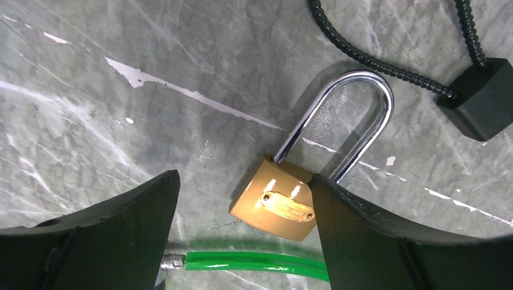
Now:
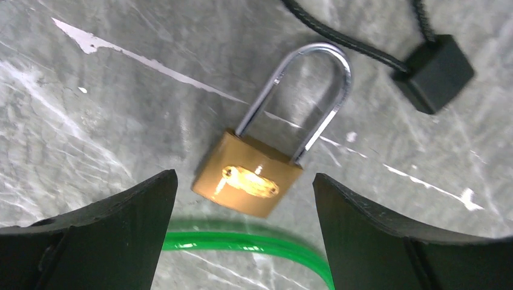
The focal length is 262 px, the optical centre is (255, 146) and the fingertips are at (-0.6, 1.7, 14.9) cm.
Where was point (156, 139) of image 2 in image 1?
[196, 165]
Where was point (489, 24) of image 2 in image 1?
out of view
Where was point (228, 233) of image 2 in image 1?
[263, 253]
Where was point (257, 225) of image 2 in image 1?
[292, 245]
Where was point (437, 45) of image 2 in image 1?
[490, 71]
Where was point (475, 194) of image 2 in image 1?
out of view
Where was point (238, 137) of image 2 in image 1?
[275, 162]
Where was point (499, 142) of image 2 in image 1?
out of view
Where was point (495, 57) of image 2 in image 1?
out of view
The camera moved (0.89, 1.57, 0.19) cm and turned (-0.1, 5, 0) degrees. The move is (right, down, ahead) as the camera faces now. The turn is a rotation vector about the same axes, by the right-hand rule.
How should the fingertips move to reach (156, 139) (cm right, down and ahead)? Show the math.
Match in image 1: (196, 165)
Lens distortion: small
Corrected for the turn = (196, 165) rotated by (0.1, -5, 0) degrees = (171, 165)
Disparity in y = 165 - 139 = 26 px
Pixels from centre = 165 - 146 = 19 px
Depth = (focal length * move down - pixels from centre * move ahead) / disparity = (262 * 1.57 - 19 * 0.19) / 26 = (411.34 - 3.61) / 26 = 407.73 / 26 = 15.7 cm
Right of the camera = (x - centre x) * depth / focal length = (156 - 255) * 15.7 / 262 = -5.9 cm
Down from the camera = (y - centre y) * depth / focal length = (139 - 146) * 15.7 / 262 = -0.4 cm
Offset = (right, down, depth) - fingertips = (-5.9, -0.4, 15.7) - (-0.6, 1.7, 14.9) = (-5.3, -2.1, 0.8) cm
If I closed now, would that point be between the fingertips? no
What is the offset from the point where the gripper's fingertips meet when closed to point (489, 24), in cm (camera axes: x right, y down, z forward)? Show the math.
Match in image 1: out of view, so can't triangulate
Depth by eye: about 15.2 cm
Right of the camera: about 13.7 cm
Down from the camera: about -7.2 cm
Offset = (right, down, depth) - fingertips = (13.7, -7.2, 15.2) - (-0.6, 1.7, 14.9) = (14.3, -8.9, 0.3) cm
If I closed now, would that point be between the fingertips? no
